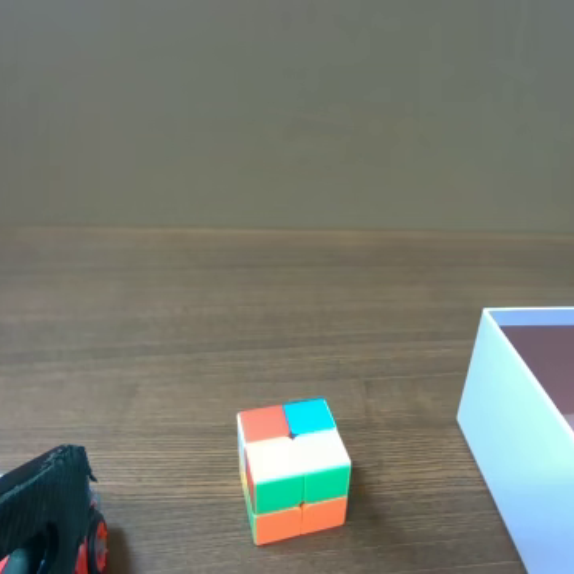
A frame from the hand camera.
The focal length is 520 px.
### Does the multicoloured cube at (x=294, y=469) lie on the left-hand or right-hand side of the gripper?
Left.

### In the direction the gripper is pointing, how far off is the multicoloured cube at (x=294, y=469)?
116 millimeters.

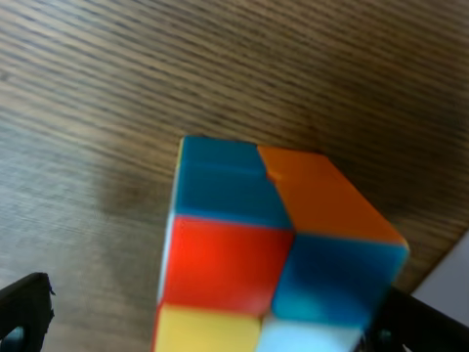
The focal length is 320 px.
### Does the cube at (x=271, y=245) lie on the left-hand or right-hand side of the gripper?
Right.

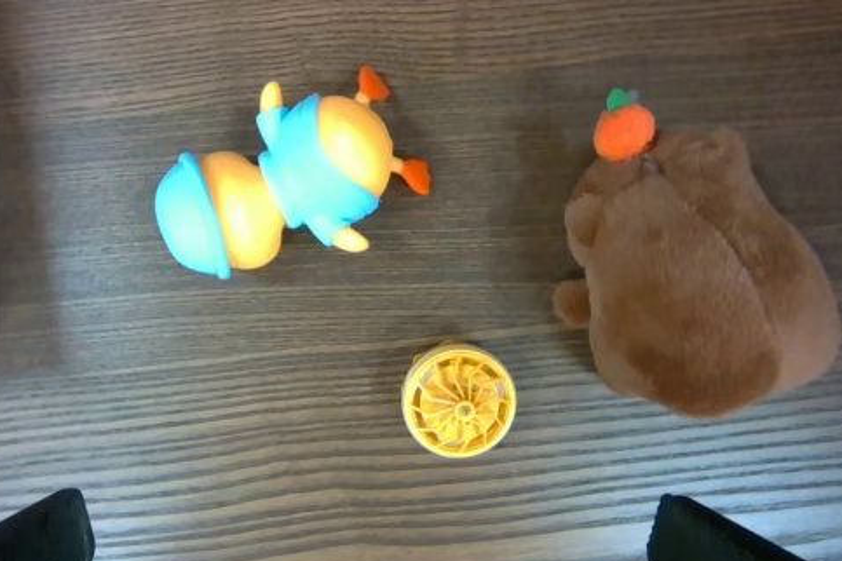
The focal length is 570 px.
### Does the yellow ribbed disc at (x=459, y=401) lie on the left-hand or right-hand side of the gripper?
Right.

